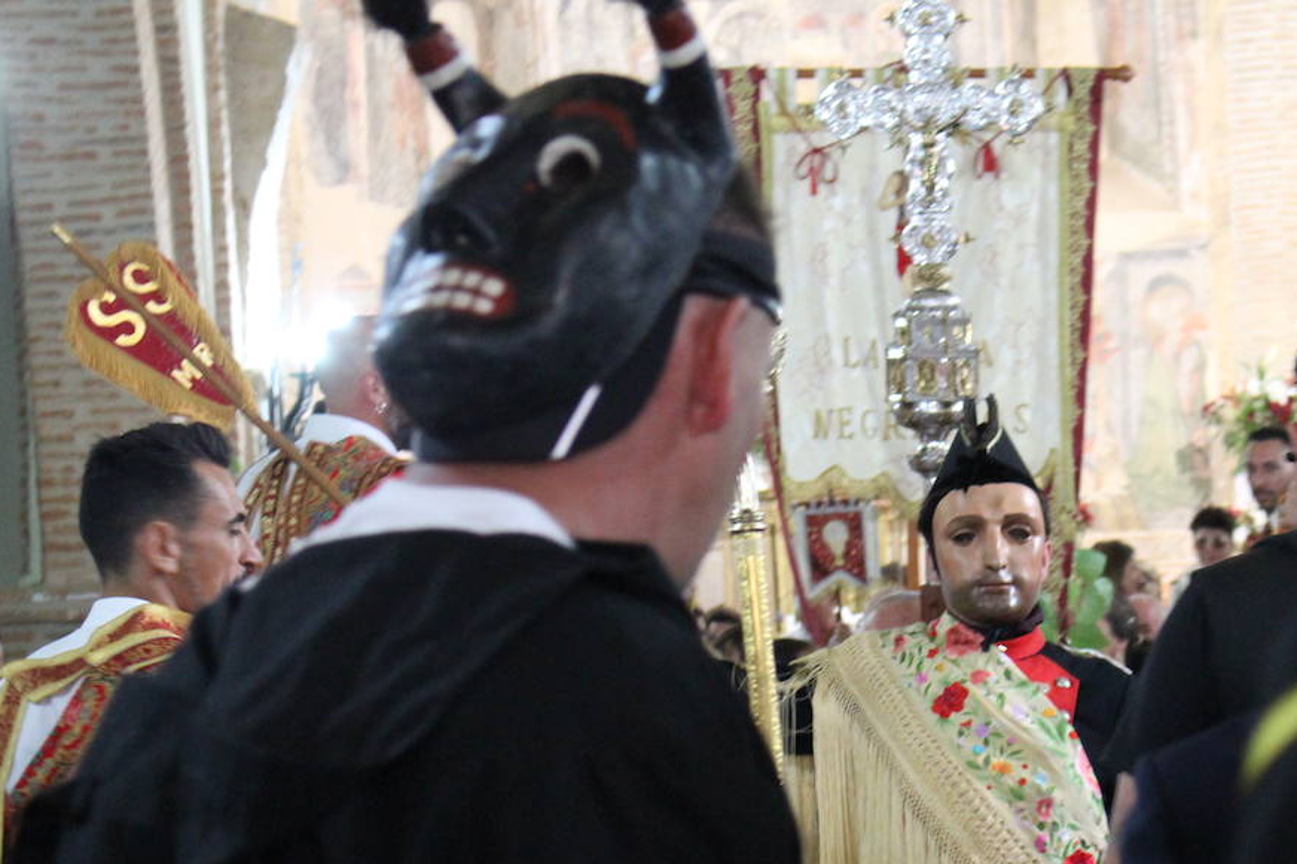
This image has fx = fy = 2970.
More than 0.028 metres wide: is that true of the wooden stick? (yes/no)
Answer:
no
